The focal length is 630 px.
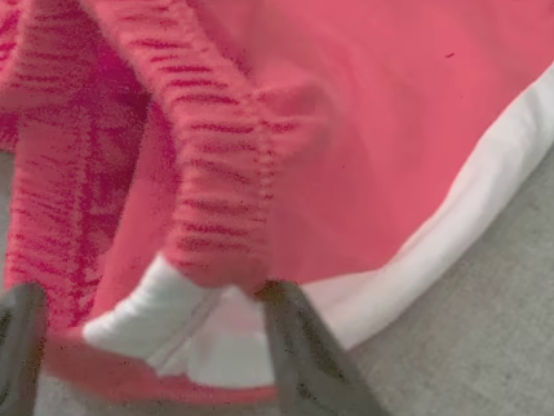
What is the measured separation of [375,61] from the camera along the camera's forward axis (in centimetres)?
24.1

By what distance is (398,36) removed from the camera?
267 millimetres

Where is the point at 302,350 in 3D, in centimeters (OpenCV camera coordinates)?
(0.3, 2.0, 9.0)

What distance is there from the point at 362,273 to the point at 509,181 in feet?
0.229

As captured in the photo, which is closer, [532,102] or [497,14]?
[532,102]

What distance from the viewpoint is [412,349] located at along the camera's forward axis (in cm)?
15.2

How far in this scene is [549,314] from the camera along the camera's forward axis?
175mm

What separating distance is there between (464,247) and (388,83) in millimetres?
75

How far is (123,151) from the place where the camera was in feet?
0.422

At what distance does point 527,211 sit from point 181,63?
14.5cm

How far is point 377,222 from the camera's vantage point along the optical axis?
0.177m

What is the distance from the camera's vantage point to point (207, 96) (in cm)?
9.5

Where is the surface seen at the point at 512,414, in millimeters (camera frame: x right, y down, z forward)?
(51, 45, 147)

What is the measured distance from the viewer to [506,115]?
0.757 feet

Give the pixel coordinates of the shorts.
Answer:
[304, 80]

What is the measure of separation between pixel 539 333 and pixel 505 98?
99 mm

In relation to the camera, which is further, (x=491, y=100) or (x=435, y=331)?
(x=491, y=100)

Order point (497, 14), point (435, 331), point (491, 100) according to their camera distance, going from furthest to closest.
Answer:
point (497, 14), point (491, 100), point (435, 331)
